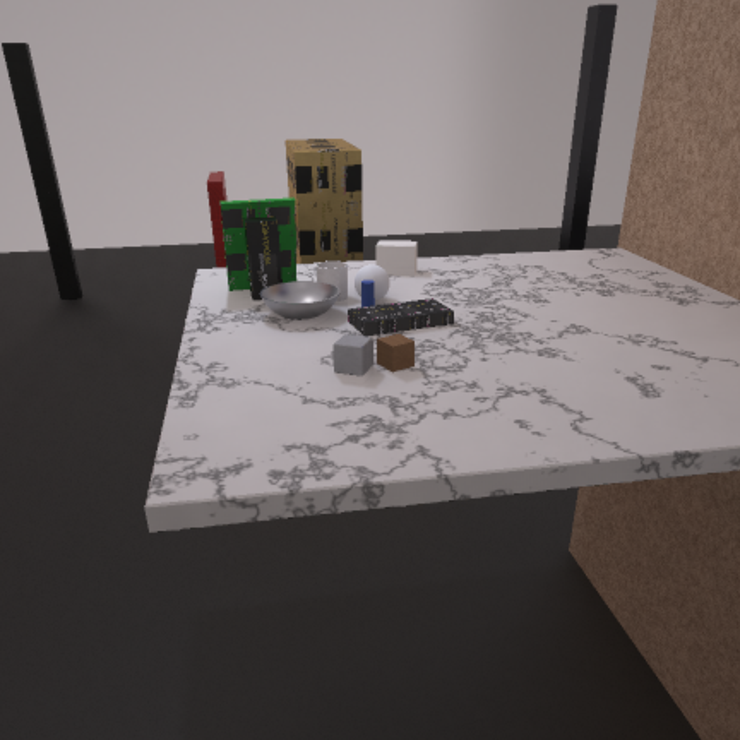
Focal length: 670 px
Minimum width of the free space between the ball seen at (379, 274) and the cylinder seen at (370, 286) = 0.03 metres
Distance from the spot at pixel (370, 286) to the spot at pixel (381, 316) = 0.07 metres
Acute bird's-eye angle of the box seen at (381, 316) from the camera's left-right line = 21 deg
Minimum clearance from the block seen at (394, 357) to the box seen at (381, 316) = 0.10 metres
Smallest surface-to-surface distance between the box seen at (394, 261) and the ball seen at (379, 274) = 0.13 metres
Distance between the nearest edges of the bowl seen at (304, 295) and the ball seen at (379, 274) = 0.04 metres
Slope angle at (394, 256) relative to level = 90 deg
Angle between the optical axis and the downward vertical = 68 deg
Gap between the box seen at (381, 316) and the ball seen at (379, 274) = 0.06 metres
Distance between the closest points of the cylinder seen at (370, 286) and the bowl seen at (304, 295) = 0.03 metres
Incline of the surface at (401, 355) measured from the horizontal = 89 deg
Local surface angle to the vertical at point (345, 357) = 0 deg
